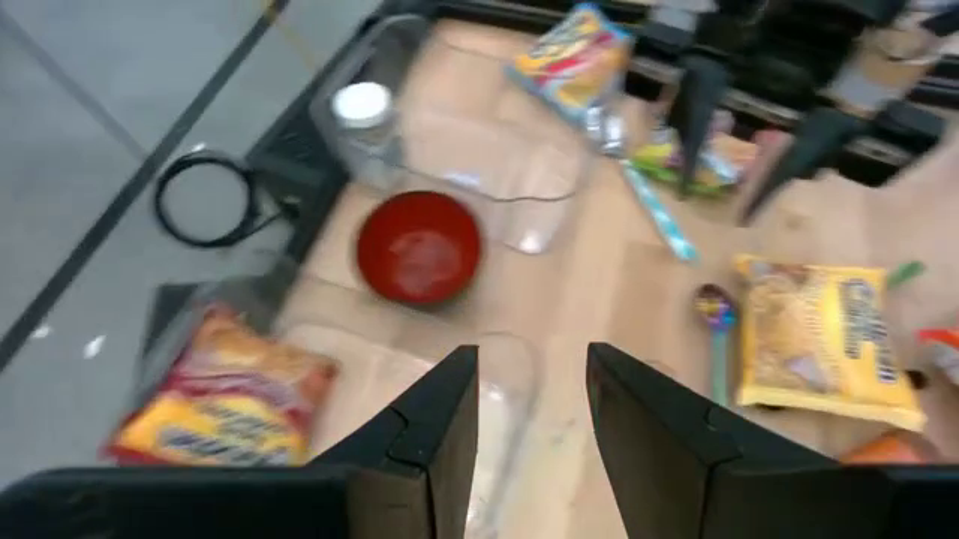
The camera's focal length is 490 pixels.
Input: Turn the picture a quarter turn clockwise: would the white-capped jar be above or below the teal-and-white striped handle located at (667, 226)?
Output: Above.
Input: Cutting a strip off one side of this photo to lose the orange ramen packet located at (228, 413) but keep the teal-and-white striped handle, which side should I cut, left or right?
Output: Left.
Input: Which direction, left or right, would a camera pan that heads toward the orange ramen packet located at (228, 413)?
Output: Left.
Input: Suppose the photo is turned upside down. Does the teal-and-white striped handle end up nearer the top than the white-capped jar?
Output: Yes.
